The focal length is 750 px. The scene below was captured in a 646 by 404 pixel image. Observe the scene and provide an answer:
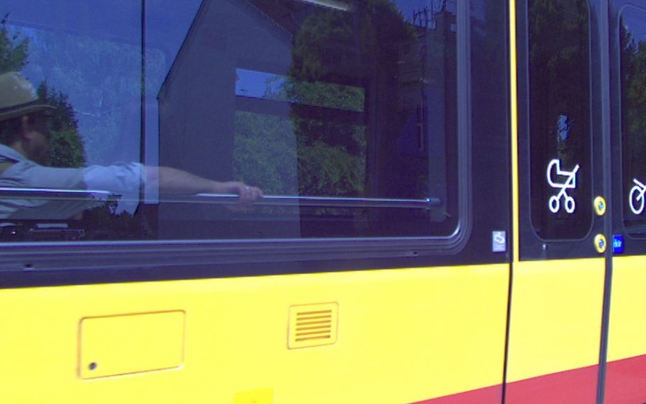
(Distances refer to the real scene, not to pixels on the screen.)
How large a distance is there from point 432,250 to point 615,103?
149 centimetres

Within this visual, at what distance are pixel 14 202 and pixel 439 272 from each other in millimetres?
1556

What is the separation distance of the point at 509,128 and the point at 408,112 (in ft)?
1.87

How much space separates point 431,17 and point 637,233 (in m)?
1.68

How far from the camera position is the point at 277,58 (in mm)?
4502

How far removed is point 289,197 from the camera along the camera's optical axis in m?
2.60

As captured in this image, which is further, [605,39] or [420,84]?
[605,39]

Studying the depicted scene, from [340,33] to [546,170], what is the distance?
1.17m

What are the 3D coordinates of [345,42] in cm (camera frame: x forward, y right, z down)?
(375, 12, -76)

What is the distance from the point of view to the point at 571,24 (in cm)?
349

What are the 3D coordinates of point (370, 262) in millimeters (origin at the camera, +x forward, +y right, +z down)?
(2649, 171, 205)

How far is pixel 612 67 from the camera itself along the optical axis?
373 centimetres

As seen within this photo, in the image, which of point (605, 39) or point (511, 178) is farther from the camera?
point (605, 39)

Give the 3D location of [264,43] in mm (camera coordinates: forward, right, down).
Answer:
(5267, -397, -1058)

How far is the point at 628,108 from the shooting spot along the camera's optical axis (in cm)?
429

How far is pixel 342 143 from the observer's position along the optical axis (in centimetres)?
377

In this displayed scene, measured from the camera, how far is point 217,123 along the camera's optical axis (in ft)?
7.99

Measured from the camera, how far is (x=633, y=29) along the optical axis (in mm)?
4142

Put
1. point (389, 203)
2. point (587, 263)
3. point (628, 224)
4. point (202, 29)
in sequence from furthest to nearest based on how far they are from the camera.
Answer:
point (202, 29) → point (628, 224) → point (587, 263) → point (389, 203)

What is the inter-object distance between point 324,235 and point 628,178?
2442 mm

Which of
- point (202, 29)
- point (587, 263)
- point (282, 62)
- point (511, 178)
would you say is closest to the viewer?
point (511, 178)

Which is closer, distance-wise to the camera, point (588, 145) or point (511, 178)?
point (511, 178)

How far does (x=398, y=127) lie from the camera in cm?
296
